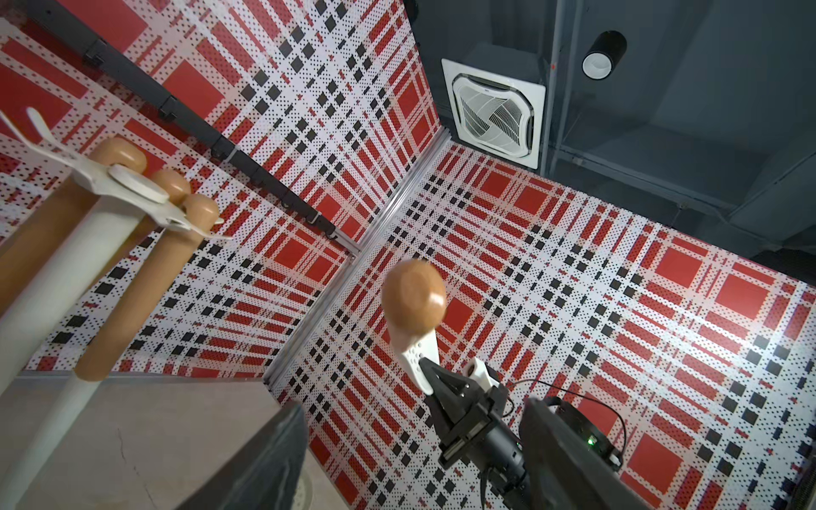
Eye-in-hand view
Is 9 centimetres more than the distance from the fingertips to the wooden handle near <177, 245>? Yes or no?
No
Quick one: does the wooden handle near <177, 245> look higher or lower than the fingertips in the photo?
Higher
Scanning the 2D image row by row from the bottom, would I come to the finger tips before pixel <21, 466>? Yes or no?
No
